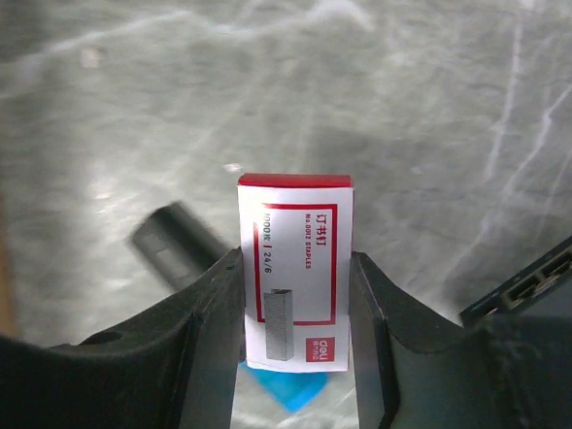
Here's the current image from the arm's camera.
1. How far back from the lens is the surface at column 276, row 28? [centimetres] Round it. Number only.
16
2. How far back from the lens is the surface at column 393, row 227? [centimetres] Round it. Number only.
17
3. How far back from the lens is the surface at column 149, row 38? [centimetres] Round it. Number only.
18
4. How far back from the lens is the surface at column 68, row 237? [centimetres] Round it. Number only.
21
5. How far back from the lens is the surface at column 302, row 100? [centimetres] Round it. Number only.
17
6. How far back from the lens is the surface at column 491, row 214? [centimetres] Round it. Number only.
16
